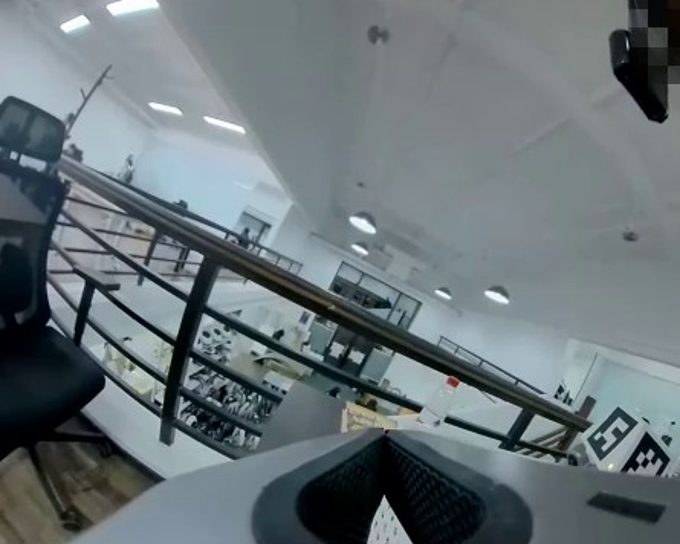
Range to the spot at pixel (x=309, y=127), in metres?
Measured from the camera, the spot at pixel (x=309, y=127) is 3.38m away.

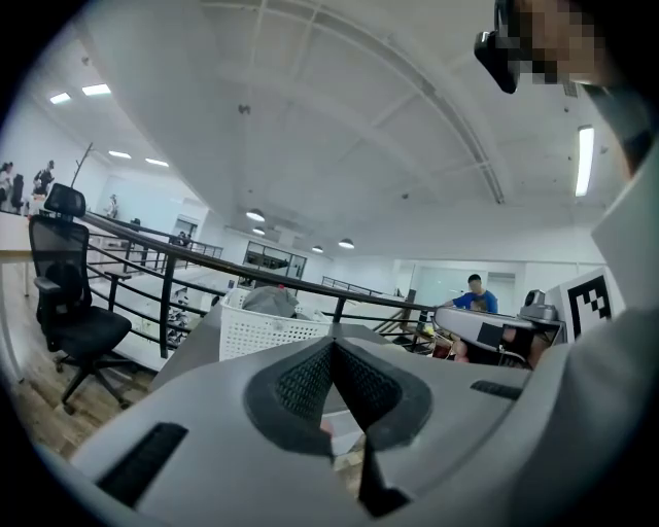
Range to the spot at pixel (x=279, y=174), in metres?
Measured from the camera, the spot at pixel (x=279, y=174) is 4.03m away.

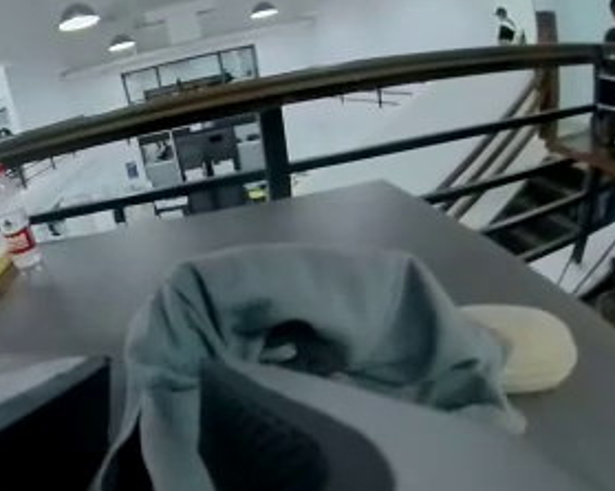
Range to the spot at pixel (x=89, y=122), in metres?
Measured from the camera, the spot at pixel (x=89, y=122) is 0.63m away.

